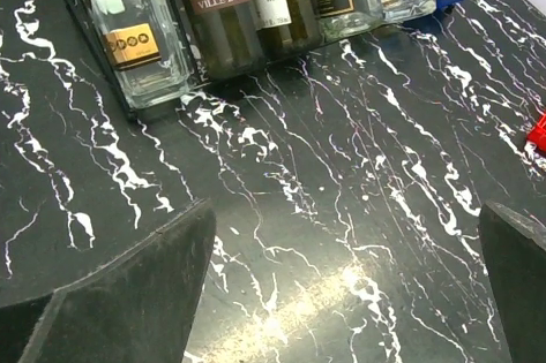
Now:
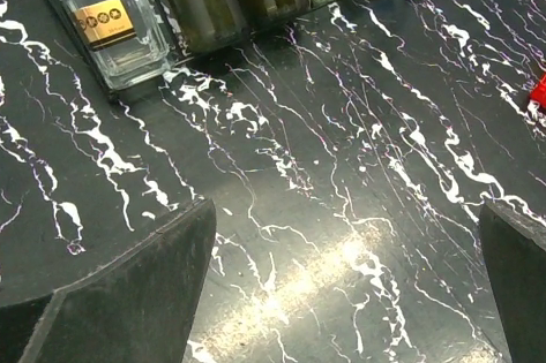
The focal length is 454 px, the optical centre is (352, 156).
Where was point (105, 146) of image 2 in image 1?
[121, 162]
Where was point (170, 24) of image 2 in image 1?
[191, 51]
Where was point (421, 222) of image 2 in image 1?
[420, 252]
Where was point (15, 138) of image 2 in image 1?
[36, 149]
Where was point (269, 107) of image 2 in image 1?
[279, 134]
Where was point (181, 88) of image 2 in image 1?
[197, 110]
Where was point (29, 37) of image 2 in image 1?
[57, 55]
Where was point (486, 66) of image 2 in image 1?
[486, 106]
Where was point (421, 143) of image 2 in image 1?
[423, 176]
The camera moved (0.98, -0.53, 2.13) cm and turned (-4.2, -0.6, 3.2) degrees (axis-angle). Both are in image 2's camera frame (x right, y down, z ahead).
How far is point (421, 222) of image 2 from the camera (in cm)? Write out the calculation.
Match in image 1: (420, 252)
Lens distortion: small
With the camera's turn undone = (420, 252) rotated by (4.2, 0.6, -3.2) degrees = (428, 214)
Disparity in y = 214 − 222 = -8 px, too small to triangulate
Depth by eye ≈ 46.1 cm
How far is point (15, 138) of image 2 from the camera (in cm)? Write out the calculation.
Match in image 1: (36, 149)
Lens distortion: too large to triangulate
Depth by eye ≈ 41.6 cm
